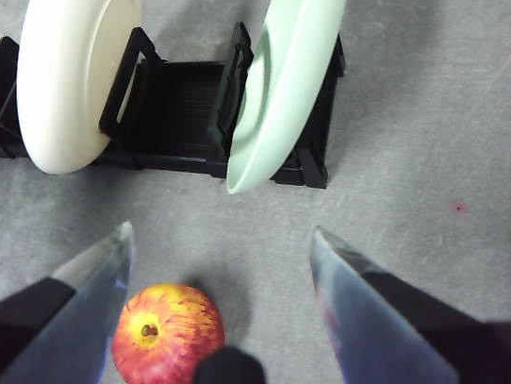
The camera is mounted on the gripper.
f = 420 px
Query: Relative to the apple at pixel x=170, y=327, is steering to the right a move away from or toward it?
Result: away from
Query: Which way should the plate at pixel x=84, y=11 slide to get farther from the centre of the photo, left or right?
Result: left
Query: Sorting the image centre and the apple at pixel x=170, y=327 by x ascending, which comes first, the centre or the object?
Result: the object
